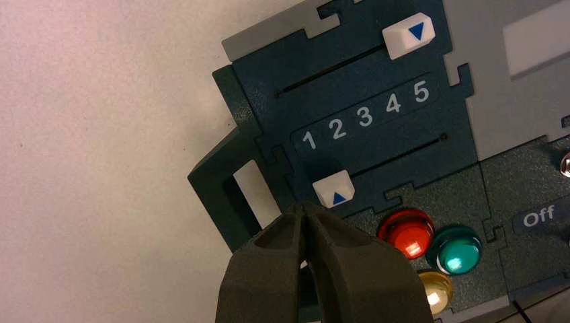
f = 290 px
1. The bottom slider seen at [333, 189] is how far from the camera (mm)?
145mm
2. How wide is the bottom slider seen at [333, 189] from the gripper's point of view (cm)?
1.9cm
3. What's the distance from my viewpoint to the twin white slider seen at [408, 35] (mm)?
120mm
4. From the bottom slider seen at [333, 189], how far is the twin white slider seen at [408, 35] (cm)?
7.5cm
